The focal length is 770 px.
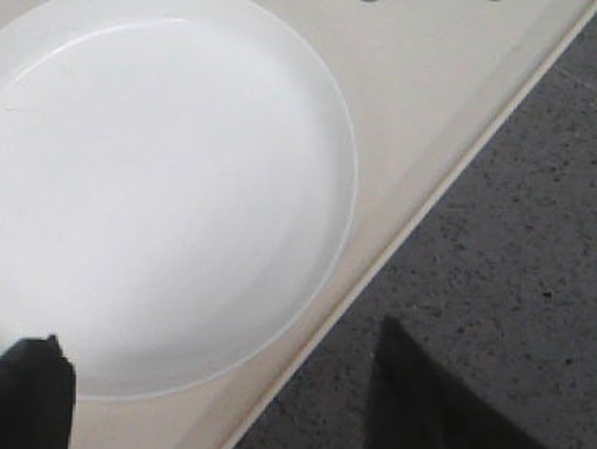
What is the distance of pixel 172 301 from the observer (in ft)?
1.007

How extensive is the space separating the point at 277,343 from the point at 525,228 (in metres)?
0.109

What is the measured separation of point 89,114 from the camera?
0.336 m

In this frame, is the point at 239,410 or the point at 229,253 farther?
the point at 229,253

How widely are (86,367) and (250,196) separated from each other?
0.313 ft

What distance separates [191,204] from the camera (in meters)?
0.321

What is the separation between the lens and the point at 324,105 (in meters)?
0.323

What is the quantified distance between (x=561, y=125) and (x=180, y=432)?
7.83 inches

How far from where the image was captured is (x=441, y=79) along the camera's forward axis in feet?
1.121

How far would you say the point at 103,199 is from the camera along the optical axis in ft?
1.058

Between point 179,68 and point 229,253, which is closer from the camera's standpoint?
point 229,253

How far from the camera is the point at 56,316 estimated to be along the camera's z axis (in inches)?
12.01

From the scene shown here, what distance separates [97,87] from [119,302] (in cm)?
10.1

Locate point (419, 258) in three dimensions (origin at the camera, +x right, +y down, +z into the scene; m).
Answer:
(0.048, 0.014, 0.317)

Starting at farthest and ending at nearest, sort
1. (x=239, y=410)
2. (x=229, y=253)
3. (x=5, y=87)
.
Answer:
(x=5, y=87)
(x=229, y=253)
(x=239, y=410)

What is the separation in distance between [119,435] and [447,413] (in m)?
0.221

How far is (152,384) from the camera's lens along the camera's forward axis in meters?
0.288

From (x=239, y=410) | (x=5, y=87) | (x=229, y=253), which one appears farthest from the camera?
(x=5, y=87)

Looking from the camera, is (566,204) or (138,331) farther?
(566,204)

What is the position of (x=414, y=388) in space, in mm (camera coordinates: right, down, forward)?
(15, 22, 105)

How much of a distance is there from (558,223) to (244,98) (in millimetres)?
138

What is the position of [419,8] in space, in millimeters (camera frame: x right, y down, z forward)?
(53, -96, 354)

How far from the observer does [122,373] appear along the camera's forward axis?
29.5 cm
